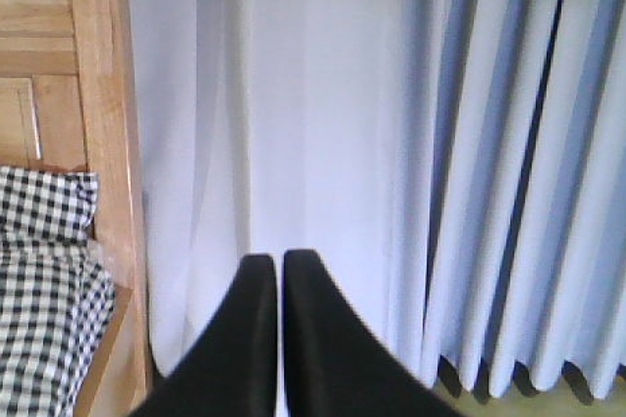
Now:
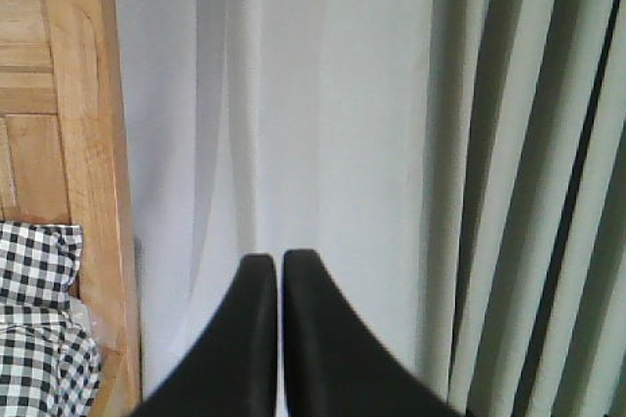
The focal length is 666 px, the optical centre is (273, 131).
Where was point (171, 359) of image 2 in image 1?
[173, 300]
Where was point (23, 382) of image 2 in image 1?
[52, 296]
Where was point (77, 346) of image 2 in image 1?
[94, 276]
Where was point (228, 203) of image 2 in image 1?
[224, 159]
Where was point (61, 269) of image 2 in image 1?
[80, 211]
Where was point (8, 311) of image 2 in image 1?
[35, 244]
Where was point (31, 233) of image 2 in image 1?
[54, 179]
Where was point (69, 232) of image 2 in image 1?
[86, 179]
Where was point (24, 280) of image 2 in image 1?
[48, 219]
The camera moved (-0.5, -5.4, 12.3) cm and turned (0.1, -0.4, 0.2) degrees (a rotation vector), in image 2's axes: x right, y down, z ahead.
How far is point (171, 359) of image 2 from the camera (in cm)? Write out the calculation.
In image 1: (173, 300)
Lens distortion: small
Without the rotation = (173, 300) rotated by (-0.1, 0.4, -0.2) degrees = (178, 301)
Parallax in y = 301 − 359 = -58 px
Pixels from centre = 301 − 131 = 170 px
Depth = (focal length × move down − pixels from centre × move ahead) ÷ parallax = (666 × (-5.4) − 170 × 12.3) ÷ (-58) = (-3596.4 − 2091) ÷ (-58) = -5687.4 ÷ (-58) = 98.1 cm
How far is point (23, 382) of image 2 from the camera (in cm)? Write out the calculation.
In image 1: (52, 296)
Lens distortion: small
Without the rotation = (52, 296) rotated by (-0.1, 0.4, -0.2) degrees = (58, 298)
Parallax in y = 298 − 382 = -84 px
Pixels from centre = 298 − 131 = 167 px
Depth = (focal length × move down − pixels from centre × move ahead) ÷ parallax = (666 × (-5.4) − 167 × 12.3) ÷ (-84) = (-3596.4 − 2054.1) ÷ (-84) = -5650.5 ÷ (-84) = 67.3 cm
